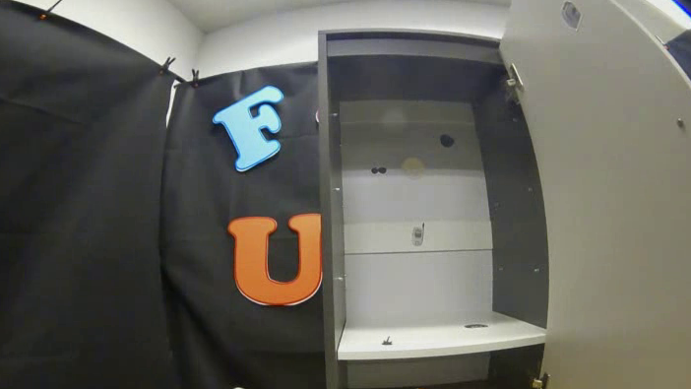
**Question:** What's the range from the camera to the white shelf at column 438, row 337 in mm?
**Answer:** 421

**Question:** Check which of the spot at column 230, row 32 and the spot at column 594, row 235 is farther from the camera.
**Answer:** spot at column 230, row 32

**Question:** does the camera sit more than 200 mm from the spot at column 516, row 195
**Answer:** Yes

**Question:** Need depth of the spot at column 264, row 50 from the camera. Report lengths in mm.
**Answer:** 1505

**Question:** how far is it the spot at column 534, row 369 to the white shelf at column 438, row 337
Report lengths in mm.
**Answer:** 197

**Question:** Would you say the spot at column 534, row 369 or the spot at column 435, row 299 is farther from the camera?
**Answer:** spot at column 435, row 299

